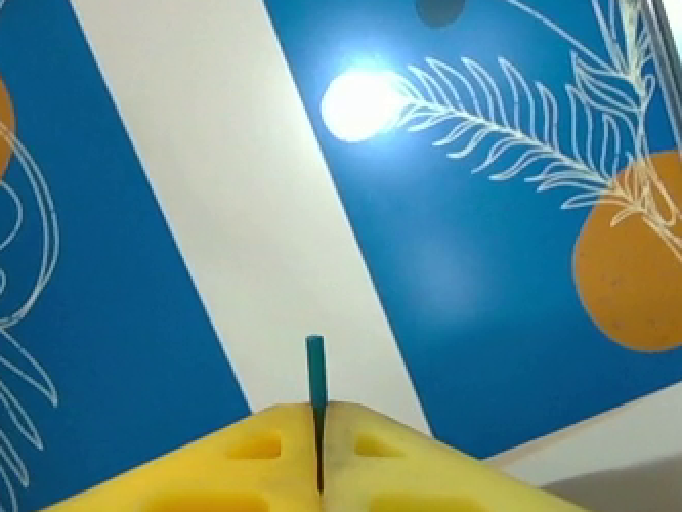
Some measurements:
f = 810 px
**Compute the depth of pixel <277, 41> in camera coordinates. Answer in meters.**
Approximately 0.553 m.

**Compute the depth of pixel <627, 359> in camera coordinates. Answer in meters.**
Approximately 0.662 m.

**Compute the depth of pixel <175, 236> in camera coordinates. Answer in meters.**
Approximately 0.589 m.

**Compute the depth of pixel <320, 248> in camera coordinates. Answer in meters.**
Approximately 0.604 m.

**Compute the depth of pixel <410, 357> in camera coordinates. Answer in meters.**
Approximately 0.640 m.

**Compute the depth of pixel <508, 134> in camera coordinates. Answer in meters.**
Approximately 0.592 m.

